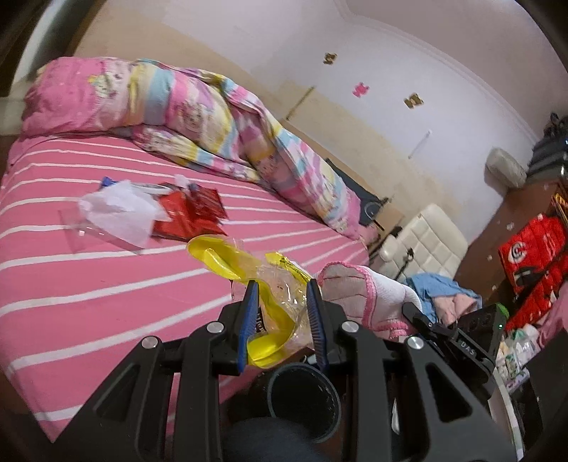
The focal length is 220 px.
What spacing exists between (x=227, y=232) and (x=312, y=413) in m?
0.64

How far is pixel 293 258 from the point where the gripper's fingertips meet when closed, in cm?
50.8

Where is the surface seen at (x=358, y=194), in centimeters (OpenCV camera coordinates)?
(57.2, -27.7, 155.3)

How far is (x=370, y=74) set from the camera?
1.59 metres

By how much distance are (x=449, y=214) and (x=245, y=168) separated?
5.370ft

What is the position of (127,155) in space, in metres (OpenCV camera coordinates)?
(-0.425, -0.210, 0.466)

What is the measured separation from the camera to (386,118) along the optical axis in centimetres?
159.5

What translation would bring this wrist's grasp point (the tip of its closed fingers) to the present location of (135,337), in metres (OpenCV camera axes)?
(-0.182, 0.096, 0.075)

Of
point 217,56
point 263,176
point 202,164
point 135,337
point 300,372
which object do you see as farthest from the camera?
point 217,56

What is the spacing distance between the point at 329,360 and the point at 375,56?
250.9cm

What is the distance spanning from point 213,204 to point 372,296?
0.40m

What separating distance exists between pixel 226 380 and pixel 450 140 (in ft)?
6.96

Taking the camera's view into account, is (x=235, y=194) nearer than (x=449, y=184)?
Yes

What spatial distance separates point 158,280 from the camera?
290mm

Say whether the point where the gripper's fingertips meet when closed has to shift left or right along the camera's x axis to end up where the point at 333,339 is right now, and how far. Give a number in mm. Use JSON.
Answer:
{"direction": "right", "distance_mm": 19}

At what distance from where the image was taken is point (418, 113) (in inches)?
56.92

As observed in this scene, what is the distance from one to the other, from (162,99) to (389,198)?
1707 millimetres

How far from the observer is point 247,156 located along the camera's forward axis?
2.831 feet

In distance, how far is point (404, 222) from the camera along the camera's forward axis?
160.1 centimetres

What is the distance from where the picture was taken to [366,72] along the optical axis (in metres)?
1.61

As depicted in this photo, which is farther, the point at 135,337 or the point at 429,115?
the point at 429,115

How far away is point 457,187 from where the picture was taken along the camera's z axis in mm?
1367

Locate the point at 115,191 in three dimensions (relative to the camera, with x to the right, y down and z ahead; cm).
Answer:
(-27.5, -6.8, 28.1)

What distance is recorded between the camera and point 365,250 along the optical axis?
4.328 feet

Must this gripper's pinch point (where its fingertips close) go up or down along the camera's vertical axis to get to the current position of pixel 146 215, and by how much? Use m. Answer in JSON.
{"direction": "up", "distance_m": 0.062}

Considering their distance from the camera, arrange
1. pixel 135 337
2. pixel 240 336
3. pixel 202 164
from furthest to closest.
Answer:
pixel 202 164
pixel 135 337
pixel 240 336

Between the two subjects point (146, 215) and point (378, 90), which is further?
point (378, 90)
